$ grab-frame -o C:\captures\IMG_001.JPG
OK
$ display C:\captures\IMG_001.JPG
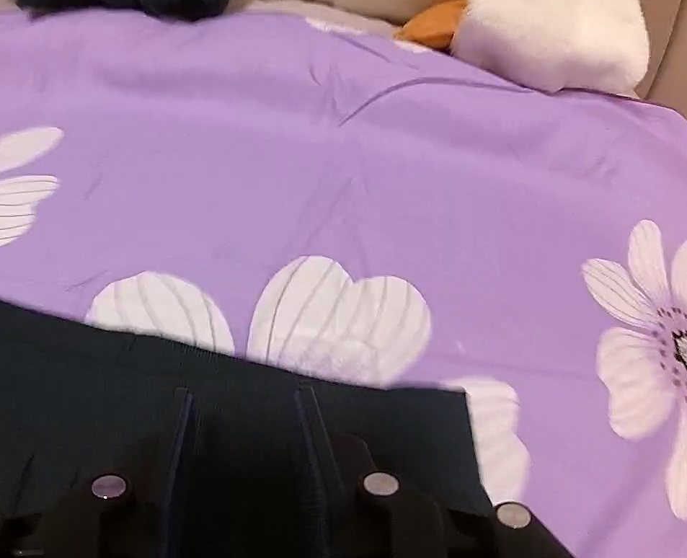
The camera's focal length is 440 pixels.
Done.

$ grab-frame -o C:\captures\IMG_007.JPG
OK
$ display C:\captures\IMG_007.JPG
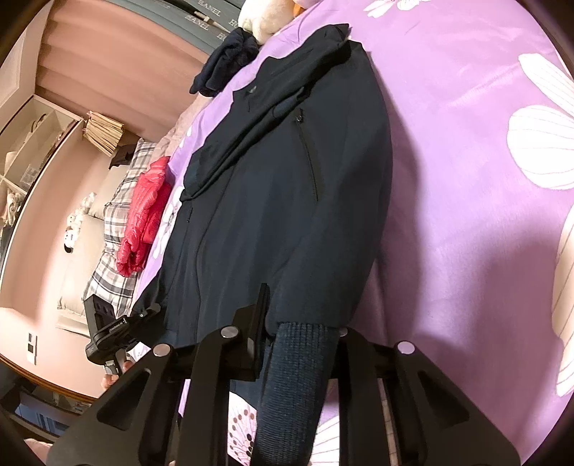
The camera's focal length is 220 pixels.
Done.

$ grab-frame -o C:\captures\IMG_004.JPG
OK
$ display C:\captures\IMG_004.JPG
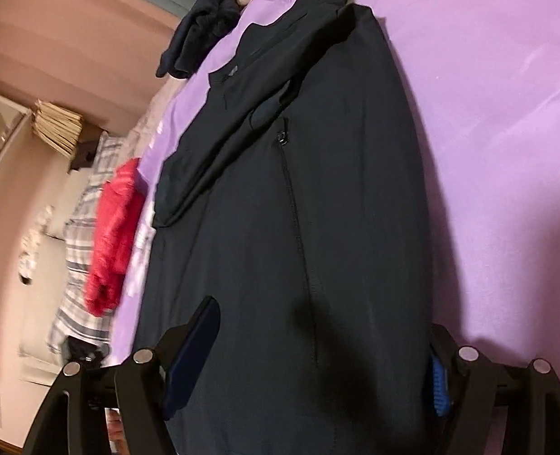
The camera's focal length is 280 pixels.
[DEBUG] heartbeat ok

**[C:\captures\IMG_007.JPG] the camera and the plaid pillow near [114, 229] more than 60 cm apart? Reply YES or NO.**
YES

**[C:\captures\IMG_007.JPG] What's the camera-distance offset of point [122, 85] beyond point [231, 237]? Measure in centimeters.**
78.1

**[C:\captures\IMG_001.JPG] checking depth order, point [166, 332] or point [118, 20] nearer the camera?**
point [166, 332]

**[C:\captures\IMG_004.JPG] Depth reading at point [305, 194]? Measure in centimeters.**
17.9

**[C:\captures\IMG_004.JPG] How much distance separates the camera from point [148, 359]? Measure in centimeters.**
7.2

